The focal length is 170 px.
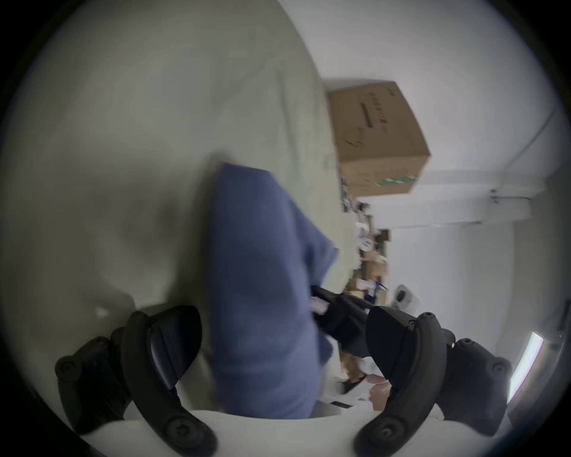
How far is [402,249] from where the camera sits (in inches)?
117.88

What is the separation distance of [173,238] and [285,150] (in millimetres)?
192

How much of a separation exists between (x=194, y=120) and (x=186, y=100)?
0.02 meters

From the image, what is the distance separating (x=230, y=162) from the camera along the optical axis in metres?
0.12

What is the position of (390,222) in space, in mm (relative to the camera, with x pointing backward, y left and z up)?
(-2955, -2088, 142)

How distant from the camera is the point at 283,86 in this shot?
230 millimetres

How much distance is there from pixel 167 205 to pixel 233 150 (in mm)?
76

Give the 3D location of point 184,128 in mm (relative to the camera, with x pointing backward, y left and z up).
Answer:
(-84, 65, 65)

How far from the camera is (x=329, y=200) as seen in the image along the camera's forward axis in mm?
484

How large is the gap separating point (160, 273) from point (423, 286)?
412.3cm

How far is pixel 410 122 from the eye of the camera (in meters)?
0.60

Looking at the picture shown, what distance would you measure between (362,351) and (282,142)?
0.915 ft

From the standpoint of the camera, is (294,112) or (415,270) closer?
(294,112)

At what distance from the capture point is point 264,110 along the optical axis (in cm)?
17.2

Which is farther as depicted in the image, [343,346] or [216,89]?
[343,346]

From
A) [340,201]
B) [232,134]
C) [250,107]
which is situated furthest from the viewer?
[340,201]

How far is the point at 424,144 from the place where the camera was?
56.4 centimetres

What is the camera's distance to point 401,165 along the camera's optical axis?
0.72 meters

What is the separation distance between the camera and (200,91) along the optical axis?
0.09 meters

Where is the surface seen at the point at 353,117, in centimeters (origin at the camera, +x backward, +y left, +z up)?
(-75.3, -37.3, 61.5)

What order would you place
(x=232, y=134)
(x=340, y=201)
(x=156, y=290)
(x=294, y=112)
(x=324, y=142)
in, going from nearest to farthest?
1. (x=156, y=290)
2. (x=232, y=134)
3. (x=294, y=112)
4. (x=324, y=142)
5. (x=340, y=201)

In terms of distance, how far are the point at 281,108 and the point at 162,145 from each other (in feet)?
0.68

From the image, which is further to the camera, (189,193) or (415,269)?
(415,269)
